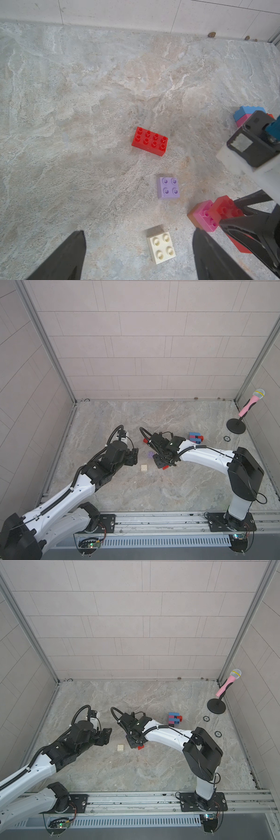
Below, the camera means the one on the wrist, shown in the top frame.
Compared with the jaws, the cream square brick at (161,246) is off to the right.
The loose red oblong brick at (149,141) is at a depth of 28.4 centimetres.
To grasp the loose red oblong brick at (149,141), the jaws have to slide right.
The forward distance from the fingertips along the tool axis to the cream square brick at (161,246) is 7.7 centimetres.
